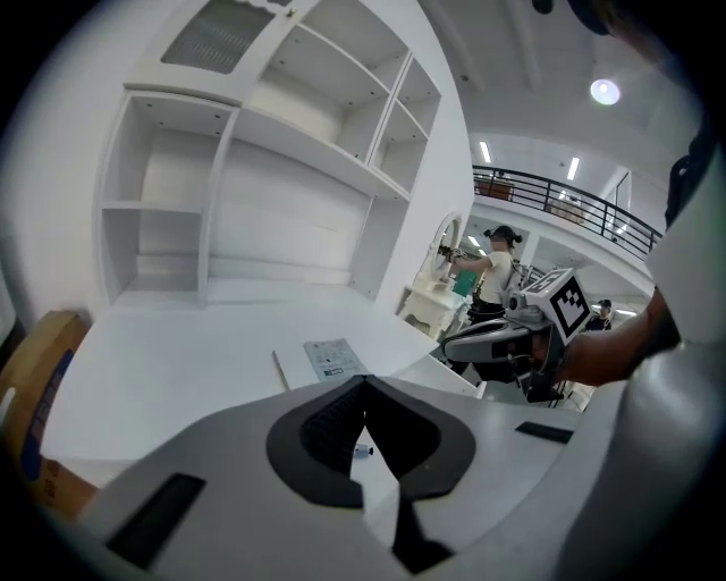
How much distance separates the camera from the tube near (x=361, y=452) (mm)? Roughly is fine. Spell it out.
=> Two hundred eighty-four millimetres.
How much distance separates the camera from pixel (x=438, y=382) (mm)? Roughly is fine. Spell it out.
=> Five hundred seventy-six millimetres.
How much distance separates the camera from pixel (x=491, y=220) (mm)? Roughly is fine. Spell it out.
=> Three thousand one hundred forty-eight millimetres.
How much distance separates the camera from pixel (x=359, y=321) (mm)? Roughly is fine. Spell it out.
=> Six hundred four millimetres.
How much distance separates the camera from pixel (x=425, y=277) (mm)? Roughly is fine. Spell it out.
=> One thousand five hundred seventy-seven millimetres.
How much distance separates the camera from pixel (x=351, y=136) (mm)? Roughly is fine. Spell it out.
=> Five hundred thirty-two millimetres.
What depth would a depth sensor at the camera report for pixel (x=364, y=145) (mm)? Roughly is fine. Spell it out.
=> Four hundred eighty-seven millimetres.
